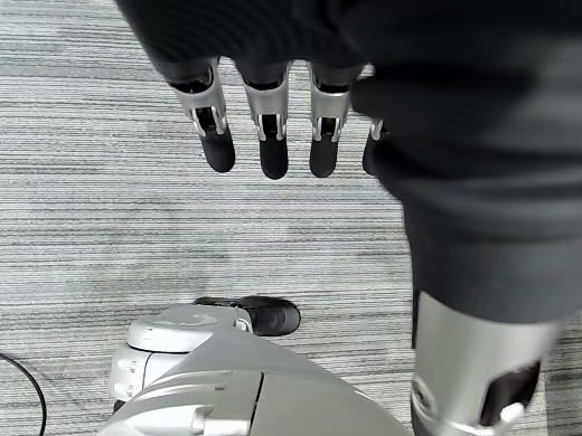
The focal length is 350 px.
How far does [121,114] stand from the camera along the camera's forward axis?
2.124 feet

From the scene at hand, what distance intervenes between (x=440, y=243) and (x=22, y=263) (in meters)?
0.705

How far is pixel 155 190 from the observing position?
2.065ft

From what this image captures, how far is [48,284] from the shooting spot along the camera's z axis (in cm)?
59.5

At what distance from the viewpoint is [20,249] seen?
0.601 meters

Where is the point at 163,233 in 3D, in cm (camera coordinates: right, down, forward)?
(-21.5, 2.7, 61.8)

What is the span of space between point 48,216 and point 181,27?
0.650 meters

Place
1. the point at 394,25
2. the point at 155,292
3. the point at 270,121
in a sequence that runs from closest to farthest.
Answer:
the point at 394,25
the point at 270,121
the point at 155,292

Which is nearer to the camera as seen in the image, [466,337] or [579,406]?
[466,337]

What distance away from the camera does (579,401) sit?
61.3 cm

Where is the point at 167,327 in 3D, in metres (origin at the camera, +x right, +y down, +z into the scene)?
(-0.123, 0.110, 0.357)

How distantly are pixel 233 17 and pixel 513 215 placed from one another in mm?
65

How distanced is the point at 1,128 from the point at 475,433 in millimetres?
787

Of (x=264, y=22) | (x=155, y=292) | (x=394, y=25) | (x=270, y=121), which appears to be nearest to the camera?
(x=394, y=25)

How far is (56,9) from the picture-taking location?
2.201 feet

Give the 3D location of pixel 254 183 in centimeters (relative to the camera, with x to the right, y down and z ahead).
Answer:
(-6.4, -6.0, 64.1)

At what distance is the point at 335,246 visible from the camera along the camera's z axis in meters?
0.632

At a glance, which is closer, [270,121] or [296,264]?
[270,121]

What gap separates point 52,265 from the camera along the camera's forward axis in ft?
1.969

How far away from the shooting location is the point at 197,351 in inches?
7.52

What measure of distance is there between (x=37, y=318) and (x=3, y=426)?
0.171m

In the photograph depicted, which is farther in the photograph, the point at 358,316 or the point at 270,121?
the point at 358,316

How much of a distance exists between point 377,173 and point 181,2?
51mm
